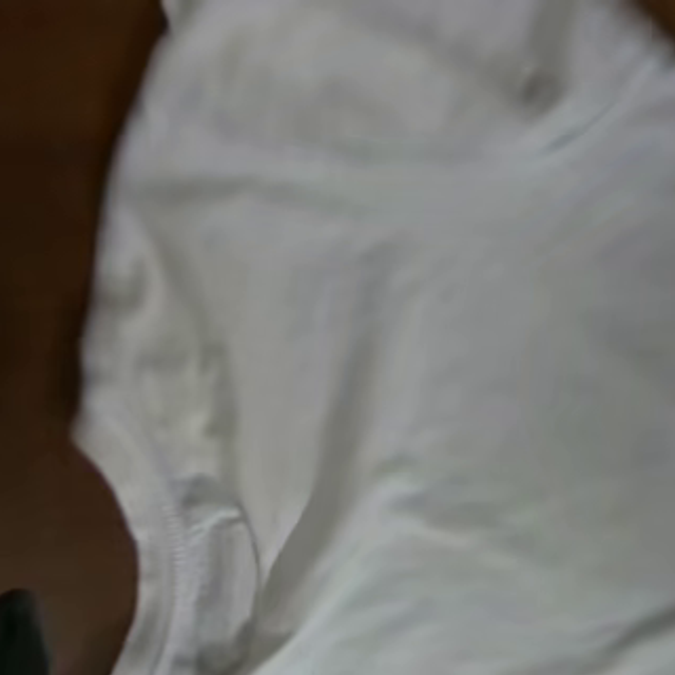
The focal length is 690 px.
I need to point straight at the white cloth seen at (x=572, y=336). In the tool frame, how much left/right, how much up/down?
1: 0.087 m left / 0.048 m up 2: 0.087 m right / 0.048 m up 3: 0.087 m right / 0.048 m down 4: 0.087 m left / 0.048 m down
3
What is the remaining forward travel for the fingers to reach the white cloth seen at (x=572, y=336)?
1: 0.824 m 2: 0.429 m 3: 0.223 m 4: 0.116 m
3
